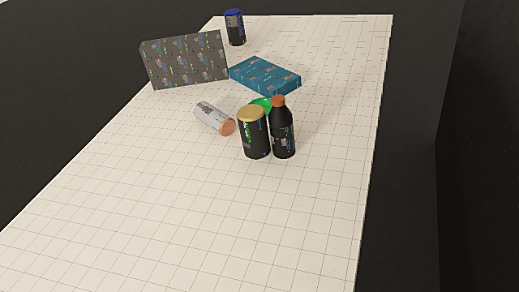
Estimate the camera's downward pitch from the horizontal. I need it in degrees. 39
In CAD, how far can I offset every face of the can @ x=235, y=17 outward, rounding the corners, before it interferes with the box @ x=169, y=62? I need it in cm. 18.6
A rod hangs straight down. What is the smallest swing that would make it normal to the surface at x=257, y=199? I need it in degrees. 0
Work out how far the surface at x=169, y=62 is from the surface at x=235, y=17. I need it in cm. 32.3
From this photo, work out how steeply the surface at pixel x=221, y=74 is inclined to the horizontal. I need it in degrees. 90
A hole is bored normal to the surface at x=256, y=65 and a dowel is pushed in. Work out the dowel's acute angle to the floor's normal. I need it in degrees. 0
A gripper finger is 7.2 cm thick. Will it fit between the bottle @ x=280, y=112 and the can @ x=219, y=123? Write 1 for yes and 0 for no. 1
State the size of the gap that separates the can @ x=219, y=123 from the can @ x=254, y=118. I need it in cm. 7.1
